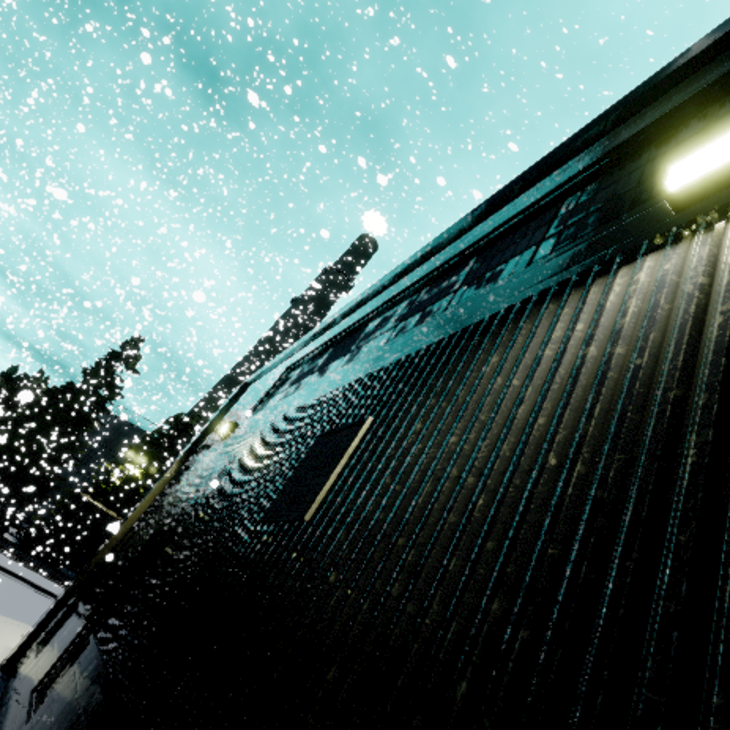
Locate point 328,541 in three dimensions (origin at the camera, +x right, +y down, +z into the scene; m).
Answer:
(-0.22, 1.13, 3.22)

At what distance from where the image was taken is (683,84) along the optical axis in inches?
162

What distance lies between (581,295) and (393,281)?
531 centimetres

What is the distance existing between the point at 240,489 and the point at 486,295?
3814 mm

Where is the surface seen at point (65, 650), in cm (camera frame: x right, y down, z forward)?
(-429, 414, 765)

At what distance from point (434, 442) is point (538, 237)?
2682mm

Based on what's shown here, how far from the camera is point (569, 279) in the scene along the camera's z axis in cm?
315

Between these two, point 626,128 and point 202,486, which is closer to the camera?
point 626,128

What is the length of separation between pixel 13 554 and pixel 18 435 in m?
16.4

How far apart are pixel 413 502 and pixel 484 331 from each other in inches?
59.1

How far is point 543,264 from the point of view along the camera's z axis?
12.2ft

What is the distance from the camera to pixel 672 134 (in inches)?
154

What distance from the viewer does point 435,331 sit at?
15.1 ft

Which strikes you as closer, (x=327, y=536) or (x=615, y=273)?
(x=615, y=273)

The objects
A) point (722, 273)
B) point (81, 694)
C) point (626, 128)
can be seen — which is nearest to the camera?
point (722, 273)

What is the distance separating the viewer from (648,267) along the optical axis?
8.27 ft

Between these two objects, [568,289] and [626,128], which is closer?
[568,289]

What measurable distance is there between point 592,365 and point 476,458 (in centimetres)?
73

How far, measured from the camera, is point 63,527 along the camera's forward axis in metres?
37.2

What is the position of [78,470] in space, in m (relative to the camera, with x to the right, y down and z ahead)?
(-26.73, 10.03, 50.15)

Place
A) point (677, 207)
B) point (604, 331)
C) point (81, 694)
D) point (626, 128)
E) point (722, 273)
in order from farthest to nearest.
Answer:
point (81, 694)
point (626, 128)
point (677, 207)
point (604, 331)
point (722, 273)

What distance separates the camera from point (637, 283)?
250cm

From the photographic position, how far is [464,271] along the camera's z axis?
19.4 feet
